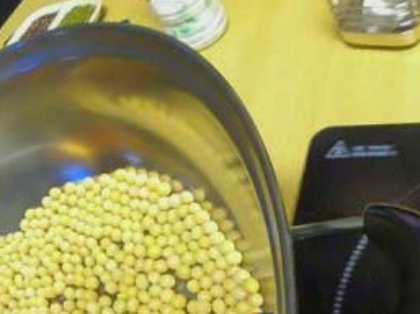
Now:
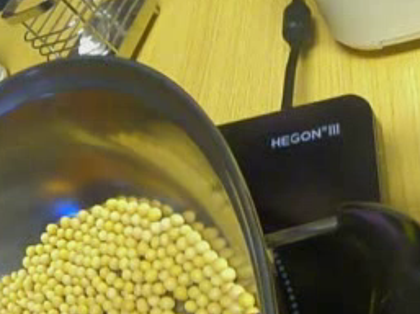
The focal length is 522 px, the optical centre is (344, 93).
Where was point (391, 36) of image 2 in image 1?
out of view
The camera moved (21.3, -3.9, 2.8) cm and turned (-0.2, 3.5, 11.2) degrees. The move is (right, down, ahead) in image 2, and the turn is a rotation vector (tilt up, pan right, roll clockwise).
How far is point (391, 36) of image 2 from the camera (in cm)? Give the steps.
Same point in image 1: out of view, so can't triangulate
Estimated depth ≈ 30.4 cm
